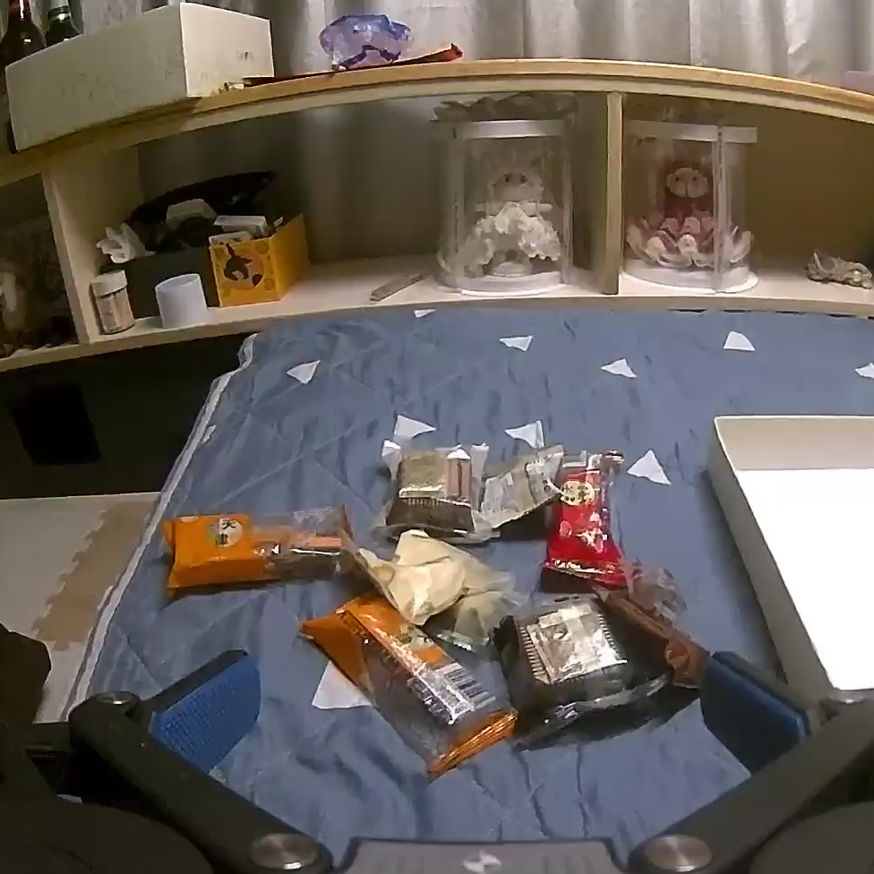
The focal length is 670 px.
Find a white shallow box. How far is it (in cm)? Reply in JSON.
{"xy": [180, 51], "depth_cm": 56.3}
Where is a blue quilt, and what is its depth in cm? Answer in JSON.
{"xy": [290, 432], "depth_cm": 57.6}
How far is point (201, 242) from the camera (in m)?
0.832
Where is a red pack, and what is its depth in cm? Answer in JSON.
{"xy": [583, 549], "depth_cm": 44.6}
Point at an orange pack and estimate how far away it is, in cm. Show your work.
Pixel: (364, 638)
Edge pixels: (377, 705), (441, 648)
Apparent span = sqrt((441 - 377)^2 + (705 - 648)^2) = 86 px
Physical span ≈ 4.9 cm
Depth = focal length * physical span / apparent span = 670 * 4.9 / 86 = 38.2 cm
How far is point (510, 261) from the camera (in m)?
0.809
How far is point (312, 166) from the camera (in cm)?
96.1
